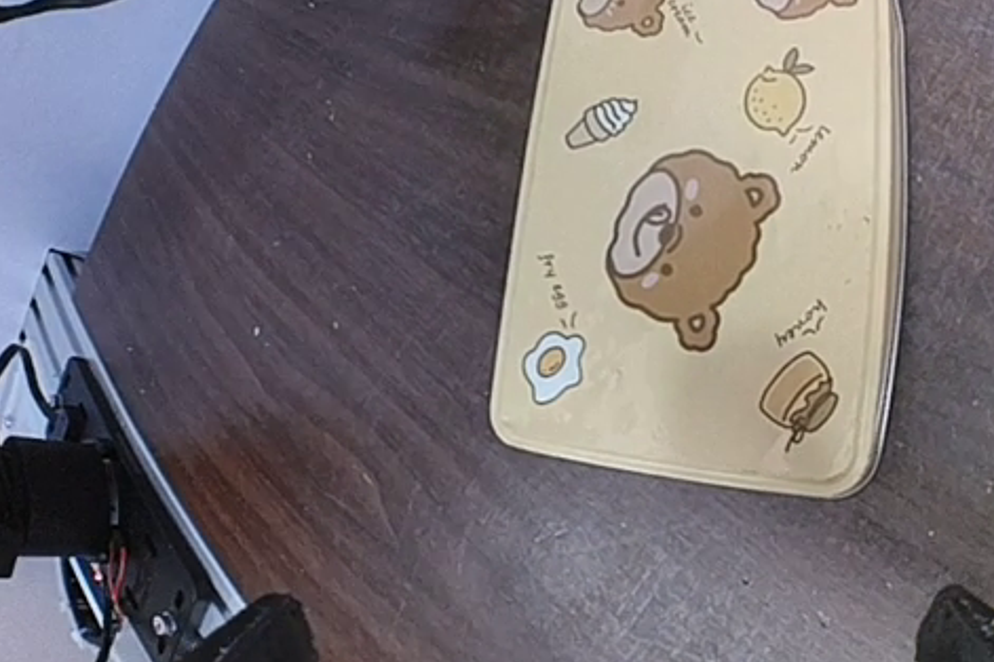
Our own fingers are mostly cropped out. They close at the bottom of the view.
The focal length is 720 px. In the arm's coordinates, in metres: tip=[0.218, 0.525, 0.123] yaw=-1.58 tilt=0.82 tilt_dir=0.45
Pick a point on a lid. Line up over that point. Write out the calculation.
Lid: pixel (701, 317)
Spot straight below the gripper: (776, 558)
Gap right in the picture ≈ -0.015 m
Gap up in the picture ≈ 0.068 m
Picture right, in the arm's axes = (cos(yaw), sin(yaw)) = (cos(-1.58), sin(-1.58)) = (-0.009, -1.000)
Picture up, in the arm's axes = (-sin(yaw), cos(yaw)) = (1.000, -0.009)
Move = gap right × picture right + gap up × picture up = -0.015 × (-0.009, -1.000) + 0.068 × (1.000, -0.009) = (0.068, 0.014) m
Target = tip + move = (0.218, 0.525) + (0.068, 0.014) = (0.286, 0.539) m
Length of the move = √(0.068² + 0.014²) = 0.069 m
Already lined up (within 0.02 m)? 0.069 ≥ 0.02, so no
